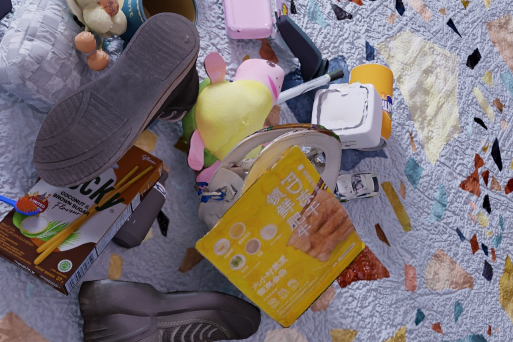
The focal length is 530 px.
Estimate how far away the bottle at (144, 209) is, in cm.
67.2
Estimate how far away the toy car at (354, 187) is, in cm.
91.4
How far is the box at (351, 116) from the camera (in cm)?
86.5
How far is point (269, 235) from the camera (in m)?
0.618
